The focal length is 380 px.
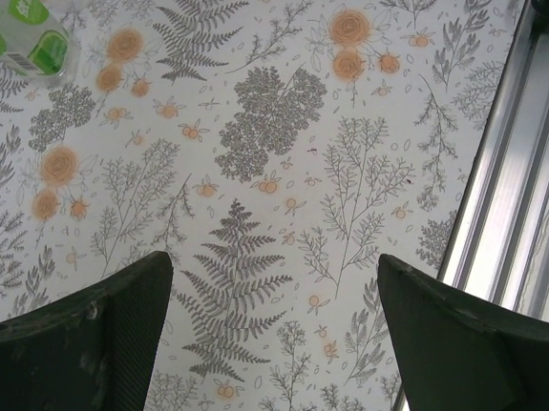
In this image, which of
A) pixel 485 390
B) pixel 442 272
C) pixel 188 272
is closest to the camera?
pixel 485 390

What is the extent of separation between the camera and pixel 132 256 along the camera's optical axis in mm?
351

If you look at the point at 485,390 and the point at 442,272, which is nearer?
the point at 485,390

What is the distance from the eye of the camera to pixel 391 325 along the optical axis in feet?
0.421

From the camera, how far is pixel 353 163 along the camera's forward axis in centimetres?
34.4

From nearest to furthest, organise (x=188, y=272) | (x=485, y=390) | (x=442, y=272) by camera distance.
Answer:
1. (x=485, y=390)
2. (x=442, y=272)
3. (x=188, y=272)

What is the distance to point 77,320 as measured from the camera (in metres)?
0.082

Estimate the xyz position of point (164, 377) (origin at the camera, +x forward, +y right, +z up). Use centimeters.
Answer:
(32.3, -9.7, -15.1)

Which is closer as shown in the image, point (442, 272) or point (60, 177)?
point (442, 272)

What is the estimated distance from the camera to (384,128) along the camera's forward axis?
13.70 inches

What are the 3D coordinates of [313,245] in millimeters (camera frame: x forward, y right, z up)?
(333, 35, -36)

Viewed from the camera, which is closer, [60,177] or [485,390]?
[485,390]

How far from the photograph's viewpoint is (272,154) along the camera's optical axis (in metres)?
0.356

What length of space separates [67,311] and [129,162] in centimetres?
30.8

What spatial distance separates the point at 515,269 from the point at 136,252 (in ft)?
1.094

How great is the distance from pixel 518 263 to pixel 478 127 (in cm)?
12.3

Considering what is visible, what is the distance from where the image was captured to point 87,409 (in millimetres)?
85

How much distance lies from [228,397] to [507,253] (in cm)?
26.5

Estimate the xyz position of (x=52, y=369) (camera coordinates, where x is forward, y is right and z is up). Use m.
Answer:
(0.072, -0.044, -0.033)

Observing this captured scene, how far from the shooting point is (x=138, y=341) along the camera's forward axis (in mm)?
115

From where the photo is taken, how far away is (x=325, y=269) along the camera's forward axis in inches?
12.87

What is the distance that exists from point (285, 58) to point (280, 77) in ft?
0.070

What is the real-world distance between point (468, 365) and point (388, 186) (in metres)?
0.271
